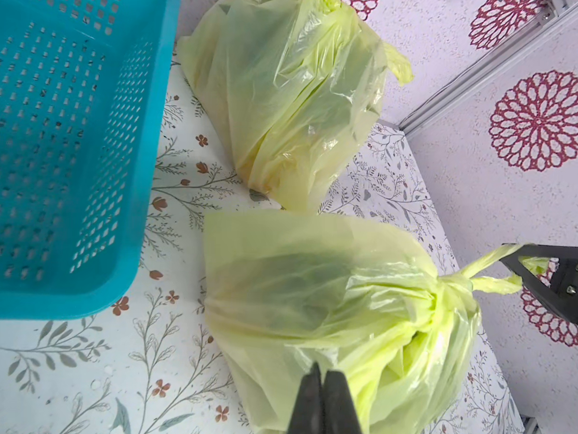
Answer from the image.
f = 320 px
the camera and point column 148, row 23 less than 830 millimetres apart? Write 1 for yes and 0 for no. 1
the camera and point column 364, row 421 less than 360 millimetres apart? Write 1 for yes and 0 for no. 1
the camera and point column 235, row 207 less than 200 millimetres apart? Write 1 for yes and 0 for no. 0
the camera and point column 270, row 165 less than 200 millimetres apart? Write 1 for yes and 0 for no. 0
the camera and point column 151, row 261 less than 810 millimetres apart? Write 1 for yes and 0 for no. 1
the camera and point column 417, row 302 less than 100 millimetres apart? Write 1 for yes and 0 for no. 0
